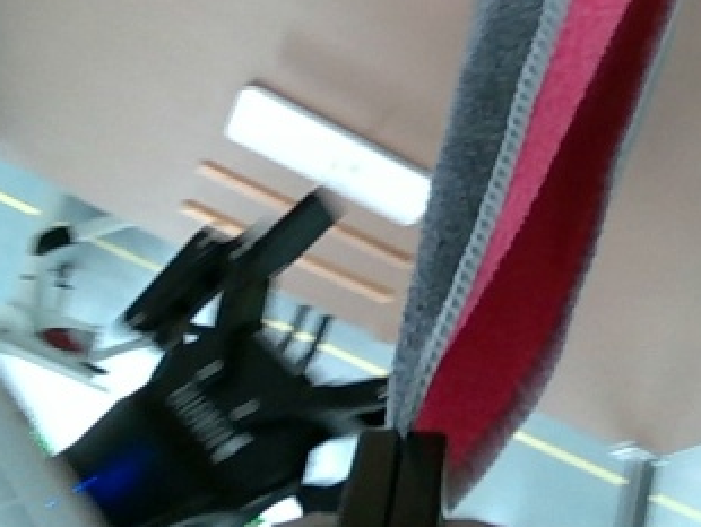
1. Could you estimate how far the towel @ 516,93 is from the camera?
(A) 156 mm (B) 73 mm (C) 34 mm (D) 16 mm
A
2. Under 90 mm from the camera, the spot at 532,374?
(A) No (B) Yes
A
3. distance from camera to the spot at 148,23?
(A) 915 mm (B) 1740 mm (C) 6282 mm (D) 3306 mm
A
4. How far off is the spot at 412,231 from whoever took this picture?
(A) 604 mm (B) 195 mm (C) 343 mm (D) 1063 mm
D
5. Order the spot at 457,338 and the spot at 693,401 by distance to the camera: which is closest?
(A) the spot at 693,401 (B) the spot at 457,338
B
